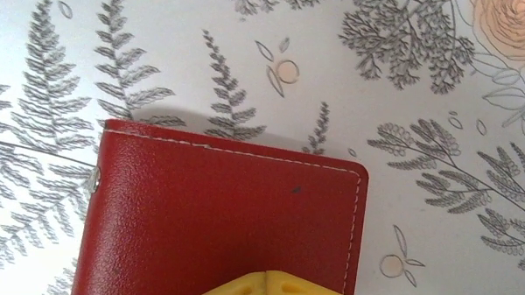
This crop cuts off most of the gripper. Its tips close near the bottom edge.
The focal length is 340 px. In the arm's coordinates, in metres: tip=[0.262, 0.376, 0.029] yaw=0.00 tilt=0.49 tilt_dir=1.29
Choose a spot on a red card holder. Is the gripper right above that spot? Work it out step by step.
Red card holder: at (224, 211)
Where the gripper would land: (258, 272)
Error right in the image ~ -0.011 m
Error up in the image ~ 0.020 m
Image right, in the arm's axes = (cos(yaw), sin(yaw)) = (cos(0.00), sin(0.00)) = (1.000, 0.000)
Image up, in the arm's axes = (-sin(yaw), cos(yaw)) = (0.000, 1.000)
Move = error right * image right + error up * image up = -0.011 * (1.000, 0.000) + 0.020 * (0.000, 1.000) = (-0.011, 0.020) m
Goal = tip + move = (0.262, 0.376) + (-0.011, 0.020) = (0.251, 0.396) m
Length of the move = sqrt((-0.011)**2 + 0.020**2) = 0.023 m
Lined up (within 0.02 m)? 0.023 >= 0.02, so no
